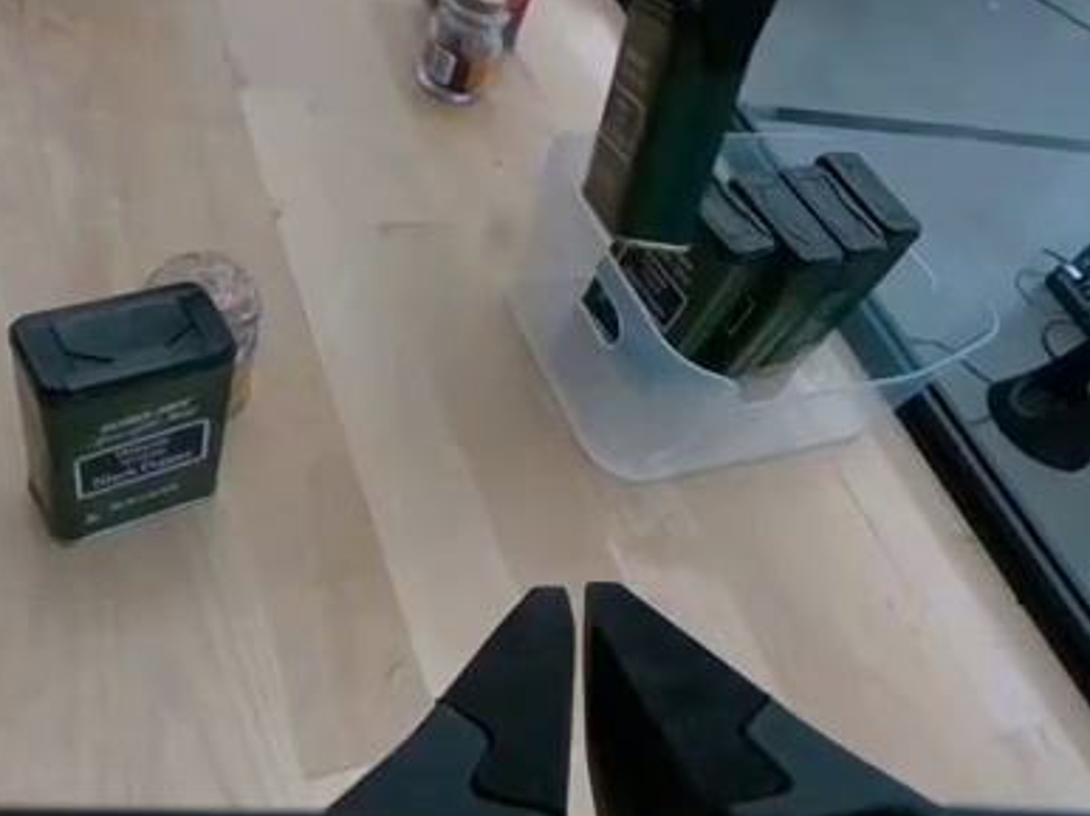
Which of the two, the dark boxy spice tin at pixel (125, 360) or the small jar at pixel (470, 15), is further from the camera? small jar
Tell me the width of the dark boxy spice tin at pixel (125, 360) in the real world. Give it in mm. 59
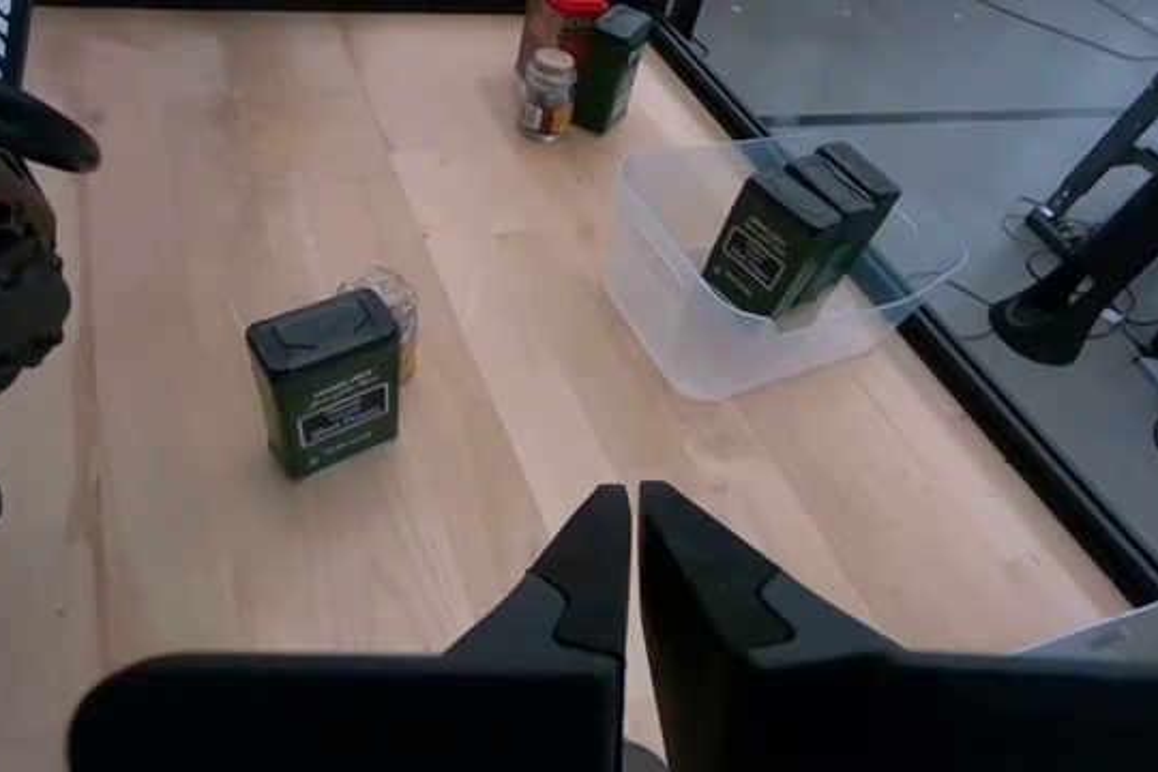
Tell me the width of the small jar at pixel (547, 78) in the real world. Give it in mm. 41
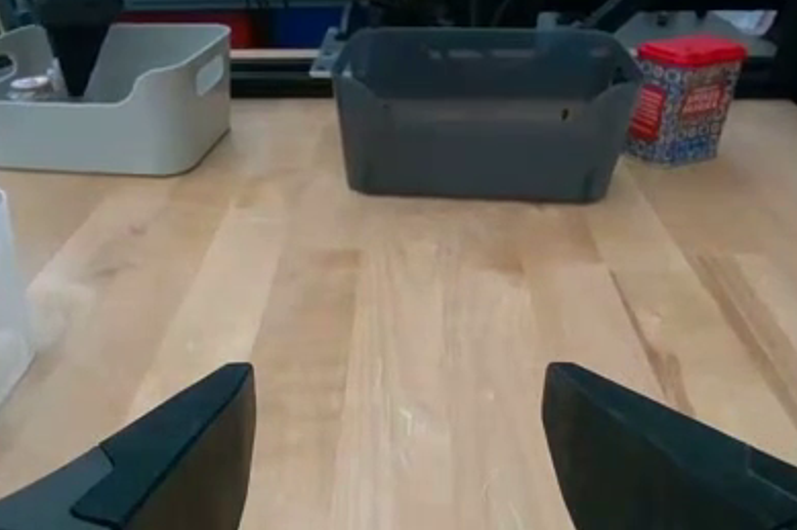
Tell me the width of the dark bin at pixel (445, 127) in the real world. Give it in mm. 179
